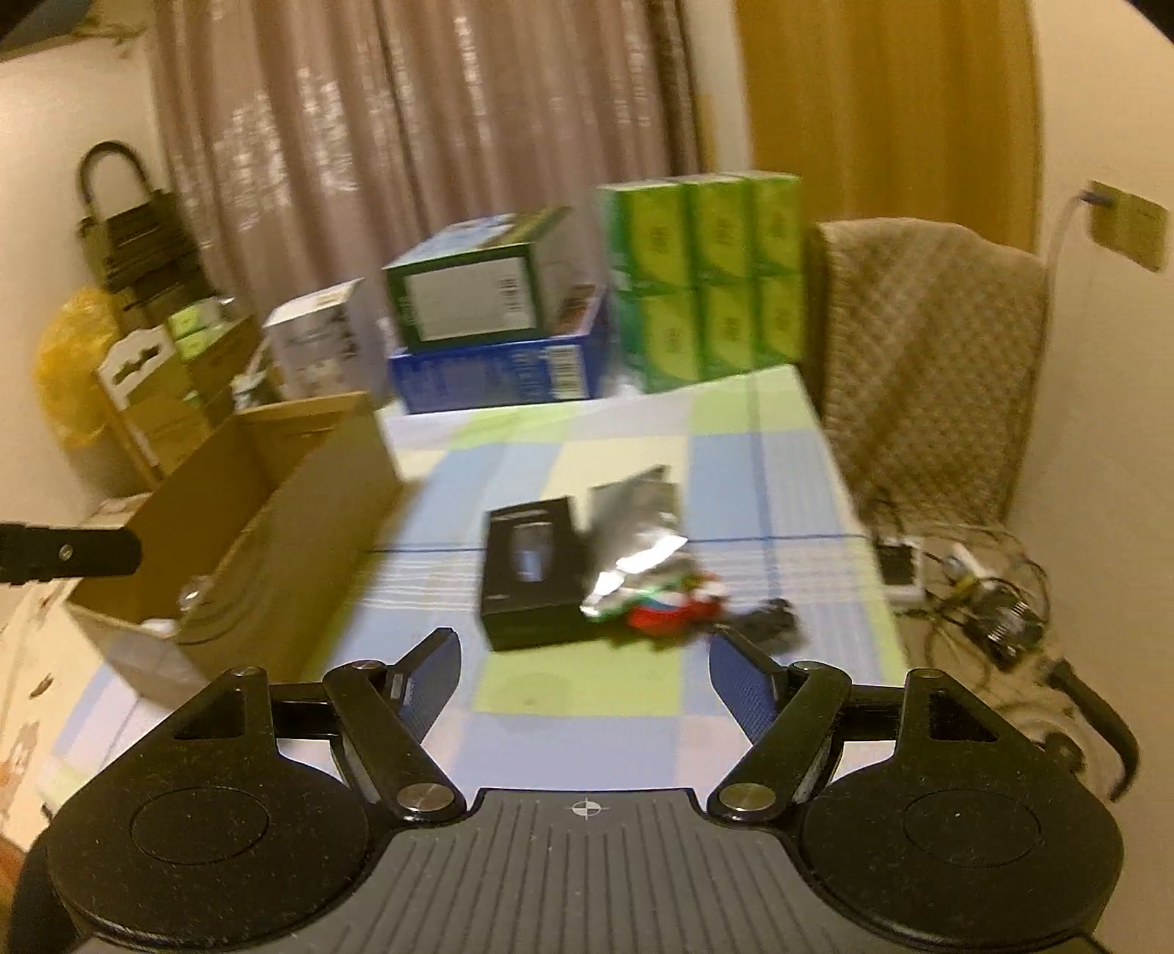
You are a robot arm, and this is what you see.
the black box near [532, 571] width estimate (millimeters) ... 80
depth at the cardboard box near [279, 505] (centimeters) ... 40
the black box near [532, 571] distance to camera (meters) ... 0.42
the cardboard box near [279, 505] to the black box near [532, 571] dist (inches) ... 8
